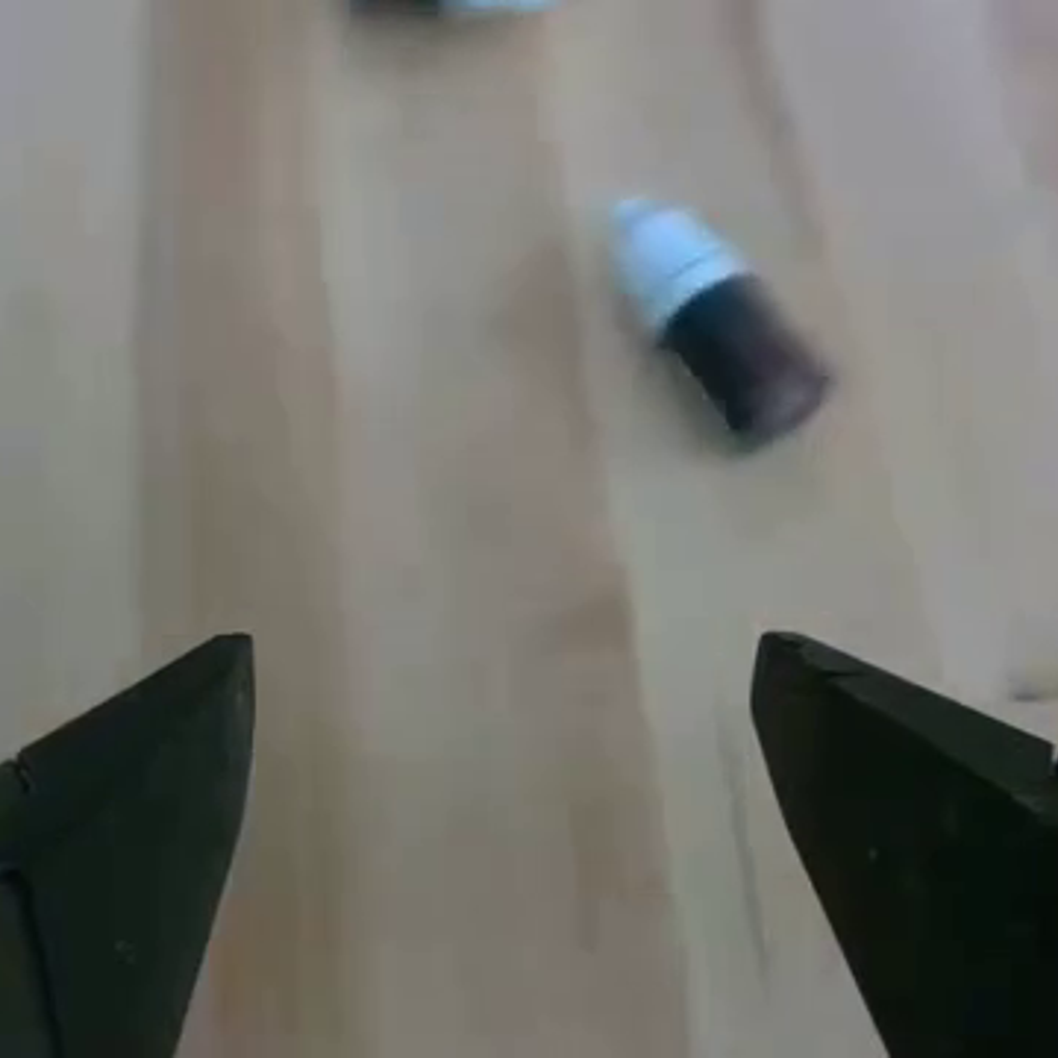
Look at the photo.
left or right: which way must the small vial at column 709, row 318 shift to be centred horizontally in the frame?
left
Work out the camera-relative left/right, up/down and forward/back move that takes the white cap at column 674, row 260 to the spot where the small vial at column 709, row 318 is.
0.004m to the right, 0.010m down, 0.005m back
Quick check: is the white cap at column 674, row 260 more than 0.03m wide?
no
